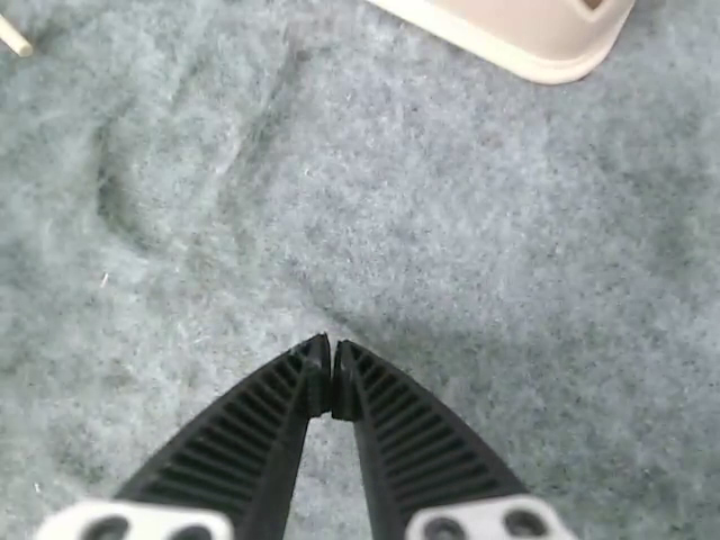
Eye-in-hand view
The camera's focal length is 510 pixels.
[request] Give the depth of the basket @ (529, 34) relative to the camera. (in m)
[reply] Approx. 0.136 metres.
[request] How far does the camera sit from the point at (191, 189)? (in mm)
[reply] Approx. 148 millimetres.
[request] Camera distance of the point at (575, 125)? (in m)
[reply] Approx. 0.147 metres.
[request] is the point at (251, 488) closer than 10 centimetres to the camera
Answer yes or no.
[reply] Yes.
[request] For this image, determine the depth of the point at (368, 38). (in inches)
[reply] Approx. 6.0 inches.
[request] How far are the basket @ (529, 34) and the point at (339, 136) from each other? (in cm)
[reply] Approx. 5.7 centimetres.
